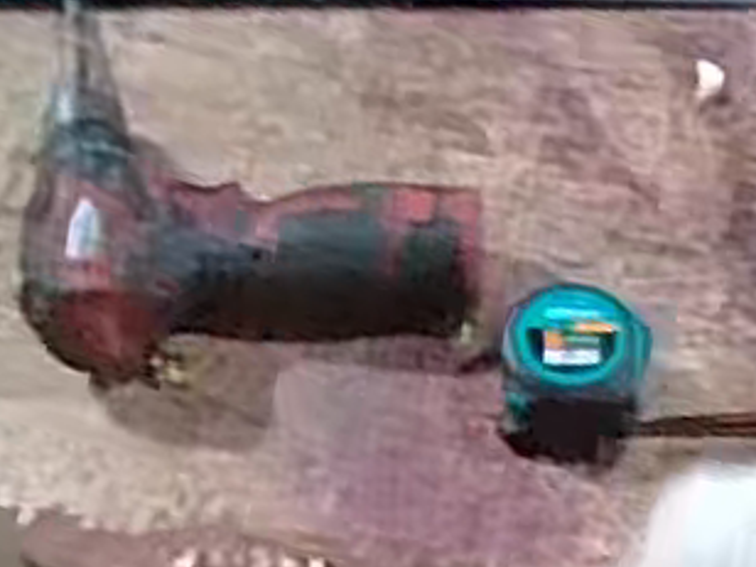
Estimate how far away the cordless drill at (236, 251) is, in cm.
75.4
